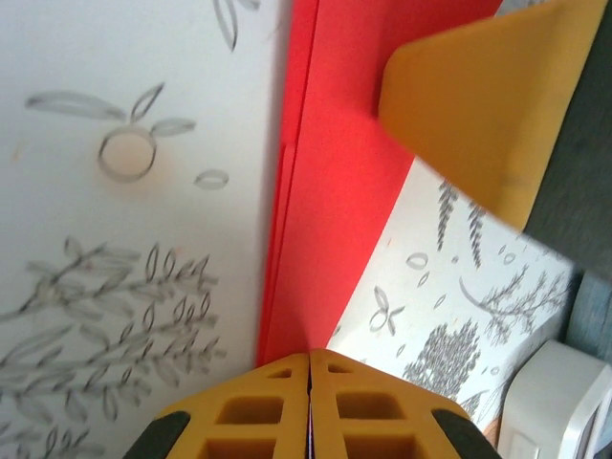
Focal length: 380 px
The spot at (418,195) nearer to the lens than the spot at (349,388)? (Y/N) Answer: N
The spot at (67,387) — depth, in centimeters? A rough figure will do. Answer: 6 centimeters
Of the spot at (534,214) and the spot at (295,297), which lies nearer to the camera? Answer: the spot at (534,214)
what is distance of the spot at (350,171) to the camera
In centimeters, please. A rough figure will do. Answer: 9 centimeters
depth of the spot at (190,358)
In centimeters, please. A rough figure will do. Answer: 8 centimeters
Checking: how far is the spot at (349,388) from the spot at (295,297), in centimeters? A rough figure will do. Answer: 2 centimeters
